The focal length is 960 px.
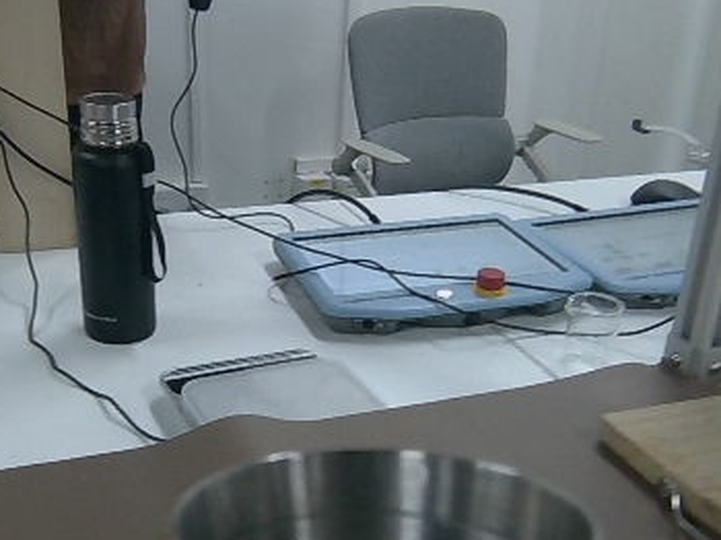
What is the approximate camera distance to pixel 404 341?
32.80 inches

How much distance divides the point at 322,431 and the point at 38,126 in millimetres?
576

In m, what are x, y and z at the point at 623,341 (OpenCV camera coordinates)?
(0.223, 0.061, 0.834)

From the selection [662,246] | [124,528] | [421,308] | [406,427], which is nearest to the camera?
[124,528]

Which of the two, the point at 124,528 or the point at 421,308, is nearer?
the point at 124,528

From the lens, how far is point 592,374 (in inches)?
23.34

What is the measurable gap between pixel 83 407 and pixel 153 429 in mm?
62

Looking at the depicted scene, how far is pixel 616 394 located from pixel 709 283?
114mm

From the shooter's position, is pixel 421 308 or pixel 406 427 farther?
pixel 421 308

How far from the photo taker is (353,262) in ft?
3.124

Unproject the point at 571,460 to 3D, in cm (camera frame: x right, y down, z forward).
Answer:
(11.0, 10.0, 50.7)

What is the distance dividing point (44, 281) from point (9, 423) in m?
0.262

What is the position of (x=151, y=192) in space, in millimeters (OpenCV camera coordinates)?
(-180, -67, 818)

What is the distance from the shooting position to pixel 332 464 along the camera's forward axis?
0.205 m

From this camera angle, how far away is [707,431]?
0.528m

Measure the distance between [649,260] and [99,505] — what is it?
64.2cm

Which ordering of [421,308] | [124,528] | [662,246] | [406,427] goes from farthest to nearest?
1. [662,246]
2. [421,308]
3. [406,427]
4. [124,528]

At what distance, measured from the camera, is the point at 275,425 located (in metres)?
0.548

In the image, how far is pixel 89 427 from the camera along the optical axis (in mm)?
710

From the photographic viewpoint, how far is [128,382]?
31.11 inches

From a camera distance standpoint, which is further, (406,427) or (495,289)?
(495,289)

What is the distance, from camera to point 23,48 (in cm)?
93.9

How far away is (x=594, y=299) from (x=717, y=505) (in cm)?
42.3
